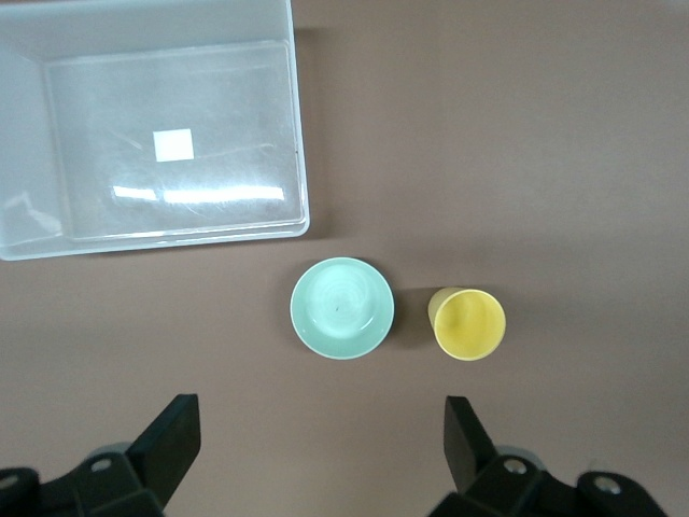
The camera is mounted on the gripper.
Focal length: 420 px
The physical width of the mint-green bowl comes out to 123 mm.
The distance separating the white label at pixel (173, 144) and the cup at pixel (467, 318) is roughly 416 mm.
Width-wise, the white label comes in at 44 mm.
